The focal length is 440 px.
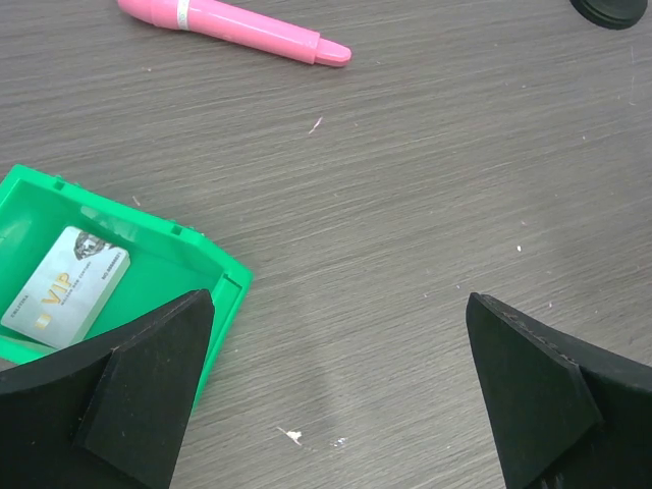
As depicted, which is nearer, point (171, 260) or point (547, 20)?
point (171, 260)

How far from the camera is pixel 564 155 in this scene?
1.568 feet

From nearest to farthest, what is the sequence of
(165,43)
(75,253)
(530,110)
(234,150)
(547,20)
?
(75,253) → (234,150) → (165,43) → (530,110) → (547,20)

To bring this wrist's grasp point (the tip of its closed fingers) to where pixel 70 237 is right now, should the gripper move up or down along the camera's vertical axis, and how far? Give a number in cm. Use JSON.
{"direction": "up", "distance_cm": 2.4}

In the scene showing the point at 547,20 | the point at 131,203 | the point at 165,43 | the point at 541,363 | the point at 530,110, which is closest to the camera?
the point at 541,363

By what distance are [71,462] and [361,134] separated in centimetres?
41.4

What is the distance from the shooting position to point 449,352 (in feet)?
1.276

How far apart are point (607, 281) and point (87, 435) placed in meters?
0.483

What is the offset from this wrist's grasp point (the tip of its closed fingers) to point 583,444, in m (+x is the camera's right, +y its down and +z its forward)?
(0.042, 0.017, -0.073)

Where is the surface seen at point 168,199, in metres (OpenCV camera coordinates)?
(-0.142, -0.041, 0.405)

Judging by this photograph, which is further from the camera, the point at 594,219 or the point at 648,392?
the point at 594,219

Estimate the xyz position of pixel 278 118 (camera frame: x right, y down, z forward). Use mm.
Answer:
(-47, -127, 447)

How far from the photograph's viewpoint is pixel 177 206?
40.4cm

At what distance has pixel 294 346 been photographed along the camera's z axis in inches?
14.76

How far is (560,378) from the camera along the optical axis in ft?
0.273

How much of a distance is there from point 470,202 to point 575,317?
151 millimetres

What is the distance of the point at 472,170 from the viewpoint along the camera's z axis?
45.6cm

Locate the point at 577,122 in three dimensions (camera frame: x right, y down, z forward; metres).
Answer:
(0.292, -0.142, 0.496)

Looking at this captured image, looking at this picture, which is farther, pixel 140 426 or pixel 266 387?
pixel 266 387

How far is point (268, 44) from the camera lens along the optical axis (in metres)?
0.451

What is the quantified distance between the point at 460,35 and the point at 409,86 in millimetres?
109

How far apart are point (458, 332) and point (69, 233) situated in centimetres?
34.3

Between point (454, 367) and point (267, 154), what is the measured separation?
26.5 cm

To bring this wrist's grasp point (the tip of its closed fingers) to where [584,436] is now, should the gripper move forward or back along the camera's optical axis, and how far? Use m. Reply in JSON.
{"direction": "back", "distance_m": 0.074}

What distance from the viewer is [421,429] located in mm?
365

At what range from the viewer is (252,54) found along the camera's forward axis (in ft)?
1.537

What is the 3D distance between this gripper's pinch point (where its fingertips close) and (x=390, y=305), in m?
0.256
